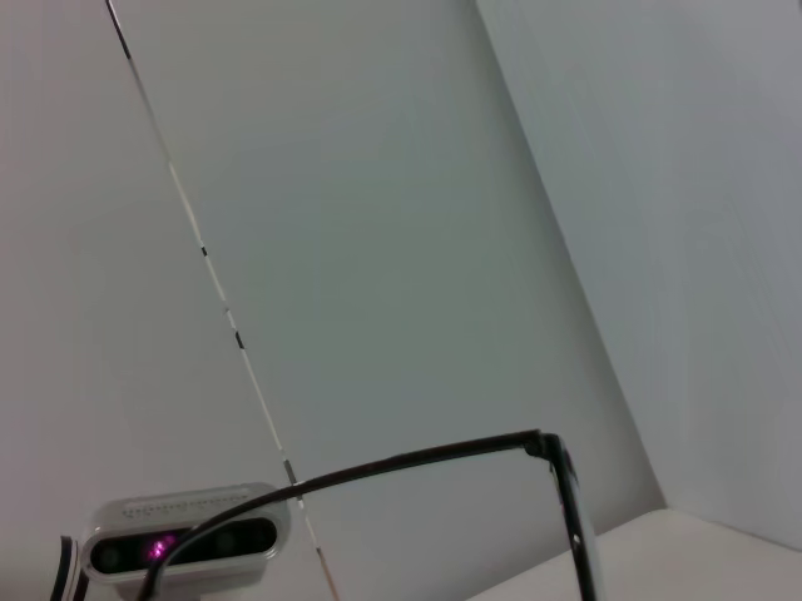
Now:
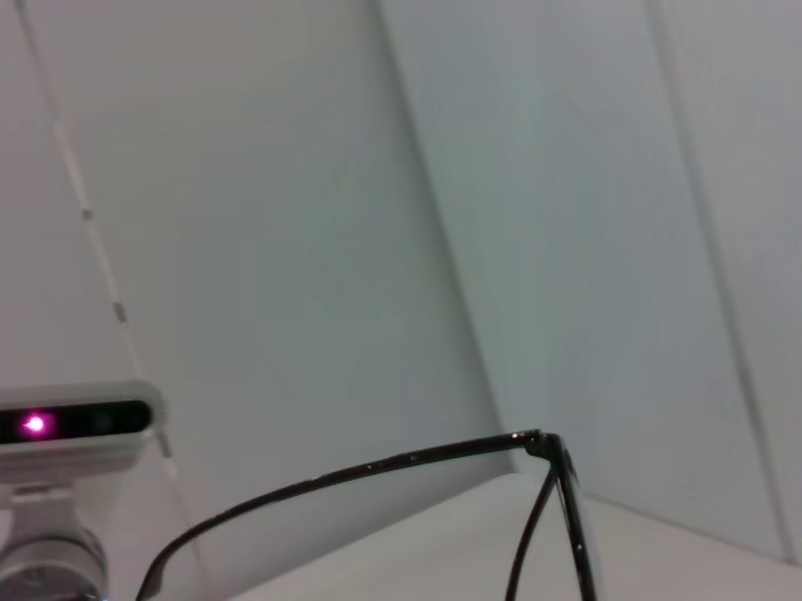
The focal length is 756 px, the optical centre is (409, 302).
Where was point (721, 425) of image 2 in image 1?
out of view
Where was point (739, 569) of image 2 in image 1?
out of view
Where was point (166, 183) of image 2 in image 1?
[279, 226]
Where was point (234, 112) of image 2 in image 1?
[343, 149]
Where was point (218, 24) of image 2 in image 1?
[323, 63]
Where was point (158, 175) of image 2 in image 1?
[271, 219]
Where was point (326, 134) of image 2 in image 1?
[435, 164]
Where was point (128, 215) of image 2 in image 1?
[244, 261]
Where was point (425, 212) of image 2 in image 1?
[542, 236]
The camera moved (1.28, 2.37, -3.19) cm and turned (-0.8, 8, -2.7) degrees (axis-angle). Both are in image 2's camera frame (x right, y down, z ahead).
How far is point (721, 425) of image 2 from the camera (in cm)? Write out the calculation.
Match in image 1: out of view, so can't triangulate
Depth by eye ≈ 61.9 cm
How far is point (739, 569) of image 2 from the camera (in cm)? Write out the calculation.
Match in image 1: out of view, so can't triangulate
Depth by eye ≈ 59.8 cm
